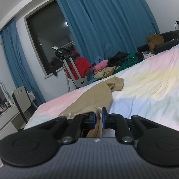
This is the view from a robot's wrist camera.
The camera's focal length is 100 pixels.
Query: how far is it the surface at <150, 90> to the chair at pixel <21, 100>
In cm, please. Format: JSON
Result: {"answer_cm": 152.5}
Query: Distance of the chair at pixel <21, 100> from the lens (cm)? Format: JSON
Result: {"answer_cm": 123.9}
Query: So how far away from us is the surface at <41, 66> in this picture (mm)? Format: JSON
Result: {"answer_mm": 1768}
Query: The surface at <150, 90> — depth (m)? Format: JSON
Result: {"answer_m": 0.340}
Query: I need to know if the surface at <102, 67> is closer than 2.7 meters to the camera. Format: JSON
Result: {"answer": true}
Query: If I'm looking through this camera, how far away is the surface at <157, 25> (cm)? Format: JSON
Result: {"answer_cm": 132.2}
